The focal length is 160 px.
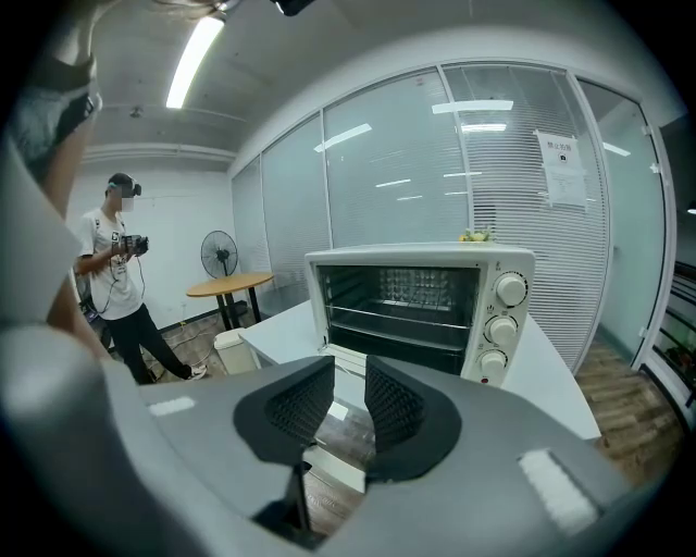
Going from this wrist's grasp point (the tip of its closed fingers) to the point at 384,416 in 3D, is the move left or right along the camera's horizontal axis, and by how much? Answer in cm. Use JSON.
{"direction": "right", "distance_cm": 2.8}

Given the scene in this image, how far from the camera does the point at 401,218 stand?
1.089 metres

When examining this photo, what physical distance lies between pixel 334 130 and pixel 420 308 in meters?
1.621

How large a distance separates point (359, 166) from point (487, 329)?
1.352 meters

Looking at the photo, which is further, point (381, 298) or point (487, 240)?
point (487, 240)

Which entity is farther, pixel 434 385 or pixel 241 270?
pixel 241 270

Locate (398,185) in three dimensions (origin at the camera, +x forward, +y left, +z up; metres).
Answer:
(1.042, -0.340, 0.639)

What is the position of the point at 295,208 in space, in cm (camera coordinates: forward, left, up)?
(163.1, 58.2, 72.8)

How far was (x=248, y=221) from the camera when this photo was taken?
225.0 cm

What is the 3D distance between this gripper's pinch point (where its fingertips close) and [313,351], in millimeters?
371

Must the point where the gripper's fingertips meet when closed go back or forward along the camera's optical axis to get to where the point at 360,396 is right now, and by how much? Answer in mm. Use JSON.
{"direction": "forward", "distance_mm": 173}

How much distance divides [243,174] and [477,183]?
3061mm

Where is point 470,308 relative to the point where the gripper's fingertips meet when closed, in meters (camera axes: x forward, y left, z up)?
(0.146, -0.222, -0.004)

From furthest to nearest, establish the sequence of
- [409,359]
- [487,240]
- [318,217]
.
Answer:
[318,217]
[487,240]
[409,359]

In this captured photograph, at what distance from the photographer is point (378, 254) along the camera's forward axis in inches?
10.79

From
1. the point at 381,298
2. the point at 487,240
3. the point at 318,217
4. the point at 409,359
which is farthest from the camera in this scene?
the point at 318,217

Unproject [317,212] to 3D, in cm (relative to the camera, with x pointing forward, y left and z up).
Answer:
(148.6, 31.3, 60.7)

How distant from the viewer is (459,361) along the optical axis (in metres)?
0.267

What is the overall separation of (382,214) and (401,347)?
1030mm

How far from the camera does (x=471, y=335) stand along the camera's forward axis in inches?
8.97

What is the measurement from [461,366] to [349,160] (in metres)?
1.477

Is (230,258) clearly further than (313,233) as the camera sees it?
Yes

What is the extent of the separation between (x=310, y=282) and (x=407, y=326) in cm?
25.2

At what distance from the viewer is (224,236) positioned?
7.998ft

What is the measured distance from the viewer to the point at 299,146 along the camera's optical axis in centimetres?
142.7

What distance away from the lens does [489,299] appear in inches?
7.66

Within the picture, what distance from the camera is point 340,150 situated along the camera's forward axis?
1.205m
